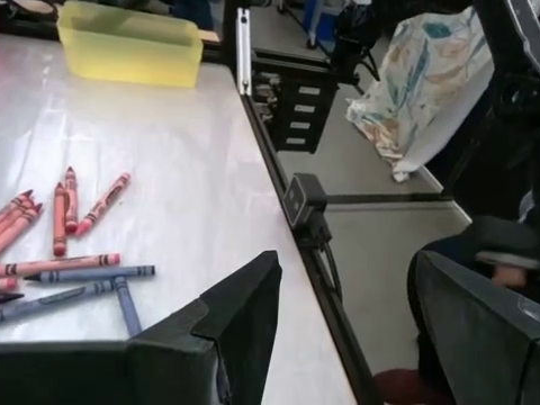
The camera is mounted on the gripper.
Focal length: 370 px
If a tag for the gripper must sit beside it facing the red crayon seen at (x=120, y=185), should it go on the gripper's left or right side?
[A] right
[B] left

[B] left

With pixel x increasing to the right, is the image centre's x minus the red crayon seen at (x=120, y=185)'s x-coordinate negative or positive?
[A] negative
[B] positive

[B] positive

